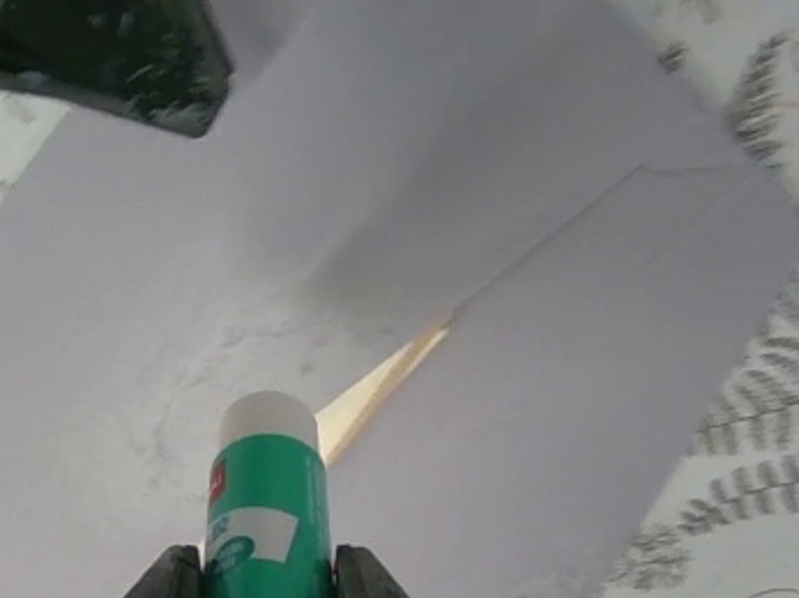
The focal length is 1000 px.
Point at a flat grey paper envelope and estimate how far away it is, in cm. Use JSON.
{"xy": [72, 350], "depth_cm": 23.2}
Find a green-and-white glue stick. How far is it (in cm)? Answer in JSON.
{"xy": [268, 484], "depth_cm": 15.1}
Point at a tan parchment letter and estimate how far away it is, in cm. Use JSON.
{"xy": [390, 382], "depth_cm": 22.0}
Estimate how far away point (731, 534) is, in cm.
22.2
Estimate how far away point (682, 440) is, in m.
0.216
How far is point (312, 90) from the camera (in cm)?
20.1
